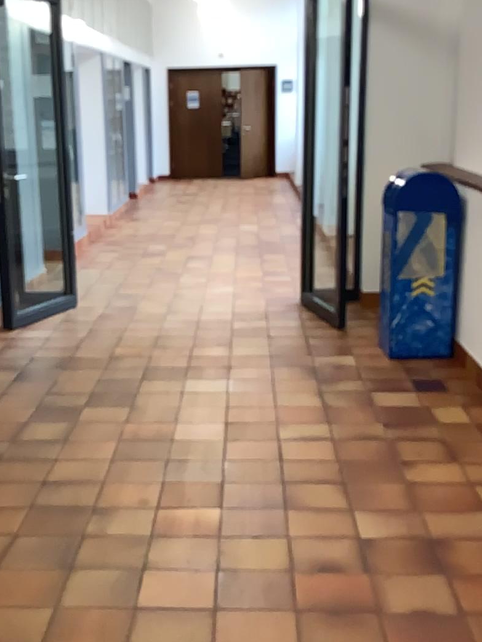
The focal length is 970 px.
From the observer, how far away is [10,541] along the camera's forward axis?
341 cm

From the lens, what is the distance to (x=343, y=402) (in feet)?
16.3

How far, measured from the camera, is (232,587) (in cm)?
310

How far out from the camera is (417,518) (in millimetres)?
3625

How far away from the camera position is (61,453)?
168 inches

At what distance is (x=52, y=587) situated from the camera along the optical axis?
3.08 metres

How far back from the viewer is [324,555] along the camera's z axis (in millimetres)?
3326

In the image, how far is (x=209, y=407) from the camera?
16.1 ft

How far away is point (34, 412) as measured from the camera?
189 inches
